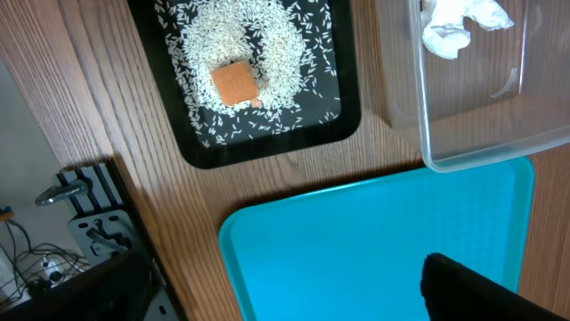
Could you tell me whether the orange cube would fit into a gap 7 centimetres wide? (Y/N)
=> Y
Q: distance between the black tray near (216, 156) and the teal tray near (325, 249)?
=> 19.5 centimetres
